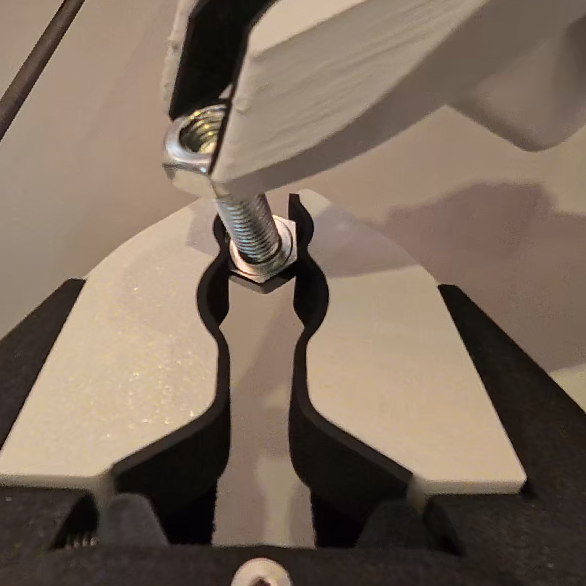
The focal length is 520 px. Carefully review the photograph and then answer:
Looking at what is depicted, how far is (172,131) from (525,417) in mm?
67

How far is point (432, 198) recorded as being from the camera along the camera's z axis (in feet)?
0.957

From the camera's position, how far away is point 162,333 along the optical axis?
8.4cm

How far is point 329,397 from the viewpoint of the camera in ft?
0.251

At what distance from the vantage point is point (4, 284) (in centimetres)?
32.7

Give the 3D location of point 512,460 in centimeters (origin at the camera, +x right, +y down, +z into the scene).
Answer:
(2.7, 2.1, 7.1)

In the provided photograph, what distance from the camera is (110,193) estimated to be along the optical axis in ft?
1.097

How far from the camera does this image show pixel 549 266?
0.269m

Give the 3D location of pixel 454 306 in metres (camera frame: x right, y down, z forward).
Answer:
(0.028, 0.002, 0.093)

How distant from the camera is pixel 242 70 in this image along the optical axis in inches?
2.54

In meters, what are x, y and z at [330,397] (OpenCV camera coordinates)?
(0.005, 0.014, 0.076)

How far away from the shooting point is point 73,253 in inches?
12.78

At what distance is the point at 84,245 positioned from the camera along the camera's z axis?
1.067 feet
